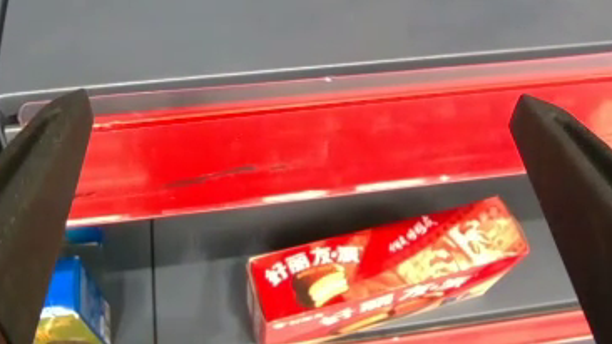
larger camera distance pixel (x=482, y=116) or pixel (x=233, y=283) ... Pixel (x=233, y=283)
nearest pick (pixel (x=156, y=75), pixel (x=437, y=9)) ... Pixel (x=156, y=75)
pixel (x=392, y=27)/pixel (x=300, y=226) closer to camera ... Pixel (x=392, y=27)
depth to pixel (x=333, y=182) ... 20.1cm
direct distance pixel (x=233, y=283)–pixel (x=437, y=9) ... 41.9cm
